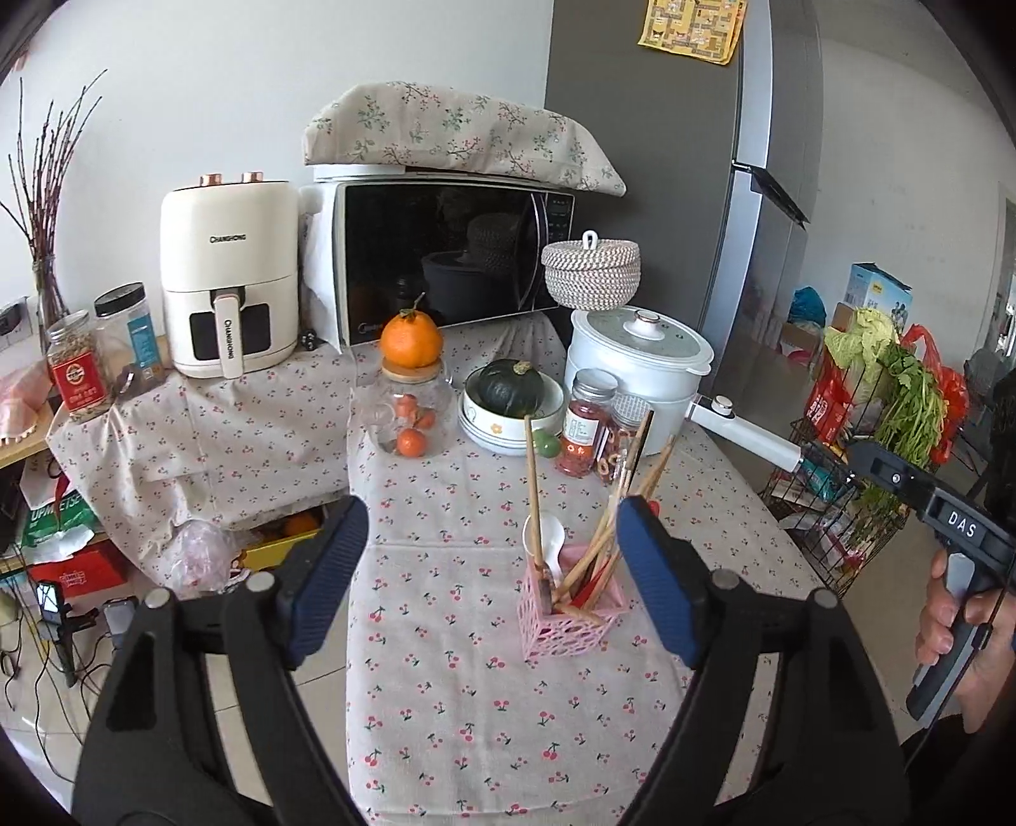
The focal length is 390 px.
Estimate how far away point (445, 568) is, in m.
0.40
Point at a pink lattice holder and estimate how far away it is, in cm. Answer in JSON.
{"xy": [559, 635], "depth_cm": 28.5}
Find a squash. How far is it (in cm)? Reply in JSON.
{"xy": [509, 388], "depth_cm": 54.8}
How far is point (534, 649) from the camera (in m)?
0.30
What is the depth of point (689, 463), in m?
0.58
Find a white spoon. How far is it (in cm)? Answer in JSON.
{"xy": [552, 532], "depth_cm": 30.8}
